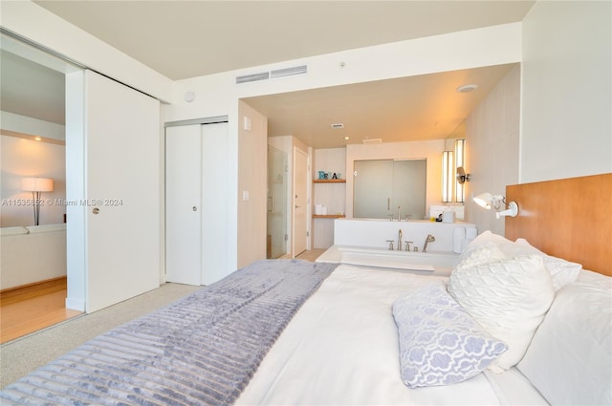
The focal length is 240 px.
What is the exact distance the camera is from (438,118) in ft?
11.3

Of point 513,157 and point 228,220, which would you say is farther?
point 228,220

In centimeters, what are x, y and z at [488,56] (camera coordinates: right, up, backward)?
(152, 122, -202)

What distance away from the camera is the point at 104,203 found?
2.38 m

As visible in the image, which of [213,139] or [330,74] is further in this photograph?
[213,139]

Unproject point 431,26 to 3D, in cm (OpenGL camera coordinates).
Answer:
(105, 148, -202)

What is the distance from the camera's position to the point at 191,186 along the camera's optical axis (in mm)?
3057

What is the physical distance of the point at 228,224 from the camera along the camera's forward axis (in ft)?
9.57

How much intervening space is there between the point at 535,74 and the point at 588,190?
1.08m

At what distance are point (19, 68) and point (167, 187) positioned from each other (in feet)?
5.82

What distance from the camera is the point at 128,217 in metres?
2.59

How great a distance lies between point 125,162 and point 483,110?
3935 millimetres

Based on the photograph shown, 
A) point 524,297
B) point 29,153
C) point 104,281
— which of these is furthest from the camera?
point 29,153

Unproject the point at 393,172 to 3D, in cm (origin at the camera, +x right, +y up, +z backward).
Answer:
(177, 62, -490)

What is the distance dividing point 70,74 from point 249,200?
207 centimetres

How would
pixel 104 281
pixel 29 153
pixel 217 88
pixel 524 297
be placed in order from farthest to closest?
pixel 29 153 > pixel 217 88 > pixel 104 281 > pixel 524 297

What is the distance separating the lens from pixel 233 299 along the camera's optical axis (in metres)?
1.20

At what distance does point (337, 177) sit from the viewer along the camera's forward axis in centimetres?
546

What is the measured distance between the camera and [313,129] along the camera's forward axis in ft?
13.3

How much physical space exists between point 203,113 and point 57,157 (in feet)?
12.5

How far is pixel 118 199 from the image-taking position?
98.3 inches

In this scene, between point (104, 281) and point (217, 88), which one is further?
point (217, 88)

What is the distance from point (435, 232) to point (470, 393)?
8.84 feet
